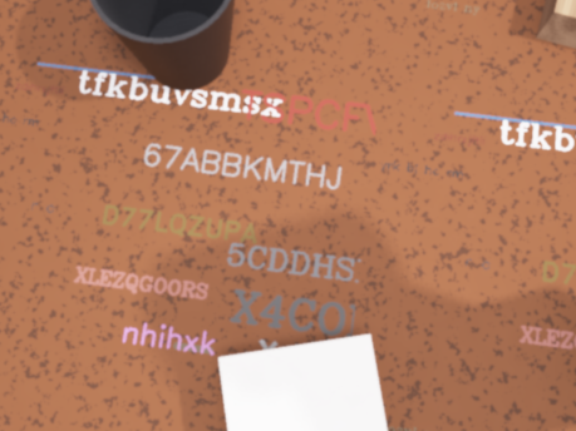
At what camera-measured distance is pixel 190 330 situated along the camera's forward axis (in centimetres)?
49.5

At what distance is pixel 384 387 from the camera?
487 mm

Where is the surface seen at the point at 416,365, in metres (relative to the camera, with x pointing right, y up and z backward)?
(0.083, -0.098, -0.490)

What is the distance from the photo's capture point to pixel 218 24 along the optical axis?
17.29 inches

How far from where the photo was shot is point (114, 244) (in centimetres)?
50.8

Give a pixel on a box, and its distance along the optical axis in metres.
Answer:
[303,406], 0.436 metres

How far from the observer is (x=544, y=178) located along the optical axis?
51.6cm

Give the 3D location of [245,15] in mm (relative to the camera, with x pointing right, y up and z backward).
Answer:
(-31, 144, -543)

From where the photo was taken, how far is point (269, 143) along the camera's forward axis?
0.522 m

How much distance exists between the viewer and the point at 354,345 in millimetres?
444

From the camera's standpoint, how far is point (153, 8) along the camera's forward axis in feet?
1.712
